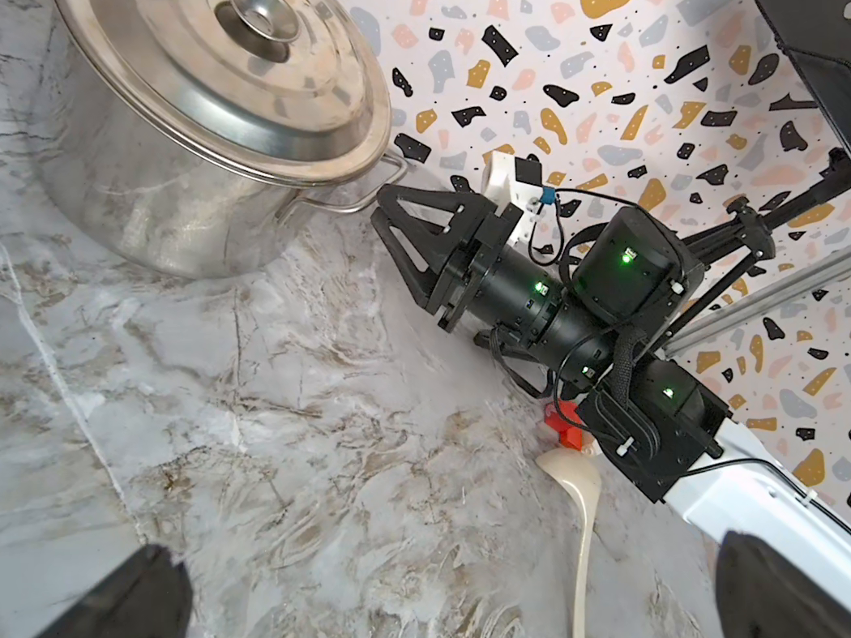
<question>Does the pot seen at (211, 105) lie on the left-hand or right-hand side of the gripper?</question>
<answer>left</answer>
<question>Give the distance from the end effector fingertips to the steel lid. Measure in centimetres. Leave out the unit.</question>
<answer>39.0</answer>
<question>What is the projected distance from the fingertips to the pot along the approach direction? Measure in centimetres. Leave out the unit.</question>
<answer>30.4</answer>
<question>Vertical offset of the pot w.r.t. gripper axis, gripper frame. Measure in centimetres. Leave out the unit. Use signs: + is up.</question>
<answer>+0.9</answer>
